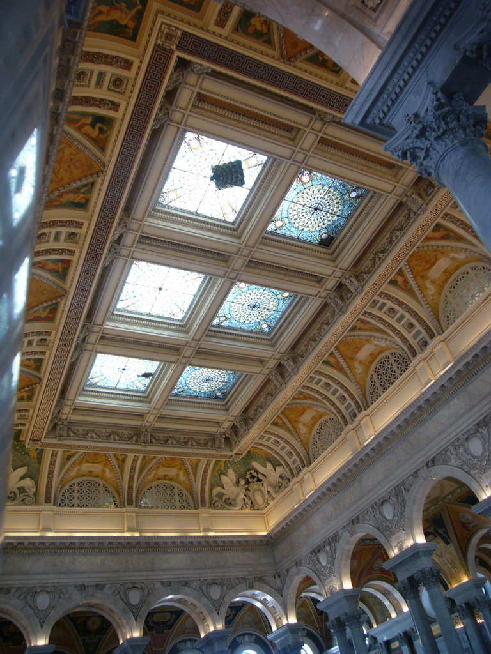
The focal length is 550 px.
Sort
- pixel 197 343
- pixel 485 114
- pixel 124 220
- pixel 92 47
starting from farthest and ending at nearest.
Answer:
pixel 197 343, pixel 124 220, pixel 92 47, pixel 485 114

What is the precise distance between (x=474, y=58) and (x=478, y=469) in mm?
7802

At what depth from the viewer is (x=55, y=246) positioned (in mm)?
9102

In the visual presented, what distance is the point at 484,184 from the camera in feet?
12.6

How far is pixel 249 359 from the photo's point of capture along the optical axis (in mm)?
13188

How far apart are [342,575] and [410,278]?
7.15 m

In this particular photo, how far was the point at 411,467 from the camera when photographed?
11.4 m

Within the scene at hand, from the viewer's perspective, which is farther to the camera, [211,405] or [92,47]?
[211,405]

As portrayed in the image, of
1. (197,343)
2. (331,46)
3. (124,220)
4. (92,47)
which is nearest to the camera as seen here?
(331,46)

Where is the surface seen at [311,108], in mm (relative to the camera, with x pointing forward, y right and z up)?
(8320, 993, 3309)

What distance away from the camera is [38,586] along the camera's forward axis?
41.9 feet

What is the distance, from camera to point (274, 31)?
7.16 meters

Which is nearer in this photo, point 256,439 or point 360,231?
point 360,231

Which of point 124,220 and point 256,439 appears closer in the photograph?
point 124,220

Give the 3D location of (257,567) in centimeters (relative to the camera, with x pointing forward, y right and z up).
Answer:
(1541, 35, -676)

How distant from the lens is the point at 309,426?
15.4m

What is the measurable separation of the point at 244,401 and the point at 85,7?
1019cm

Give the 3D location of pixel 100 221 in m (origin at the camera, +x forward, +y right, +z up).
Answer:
(8.89, -2.36, 1.70)

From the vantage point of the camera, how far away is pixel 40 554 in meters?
13.2

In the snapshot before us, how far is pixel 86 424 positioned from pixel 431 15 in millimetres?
11855

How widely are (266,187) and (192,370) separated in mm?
5537

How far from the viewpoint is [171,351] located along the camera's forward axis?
12250 millimetres

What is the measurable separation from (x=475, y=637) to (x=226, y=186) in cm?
1229
